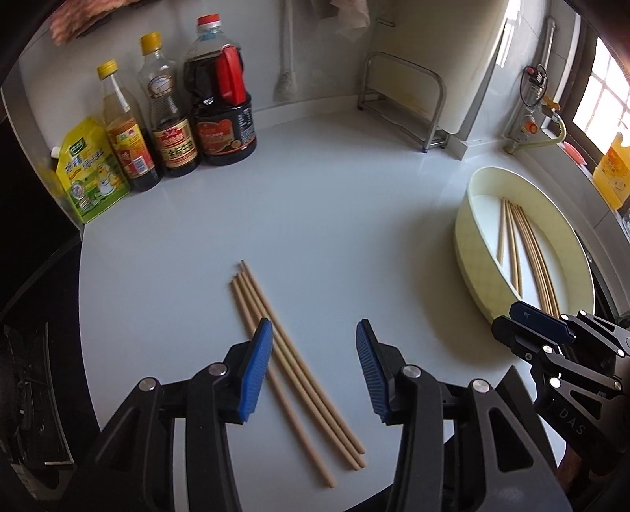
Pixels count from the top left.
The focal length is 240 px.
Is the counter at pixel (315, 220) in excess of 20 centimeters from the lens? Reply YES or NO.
YES.
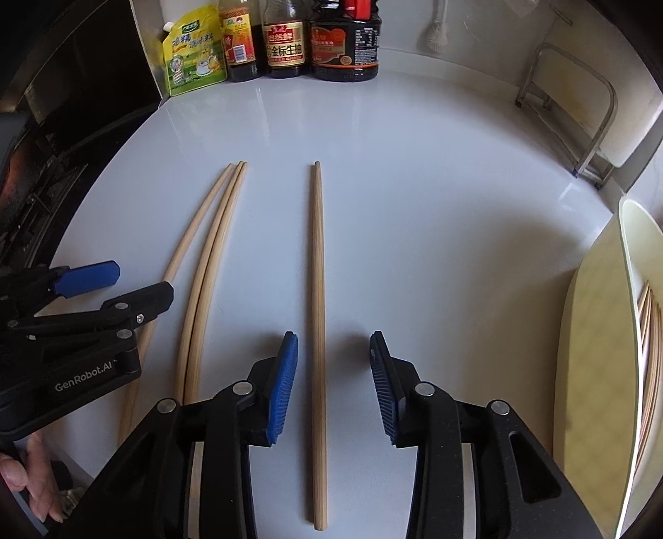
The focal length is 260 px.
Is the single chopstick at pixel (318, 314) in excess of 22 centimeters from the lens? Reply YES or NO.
NO.
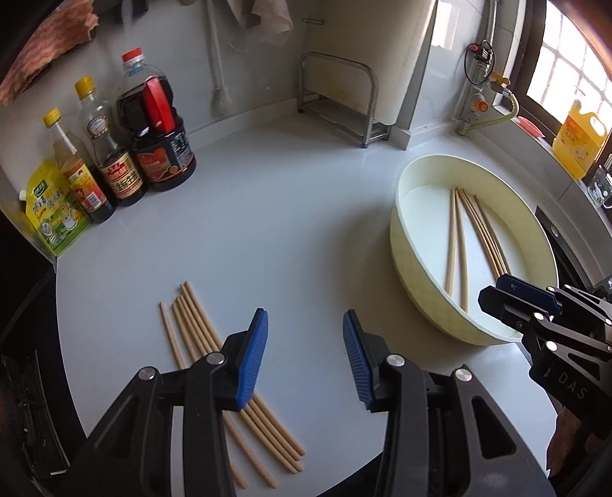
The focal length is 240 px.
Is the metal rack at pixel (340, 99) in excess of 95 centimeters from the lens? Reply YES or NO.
NO.
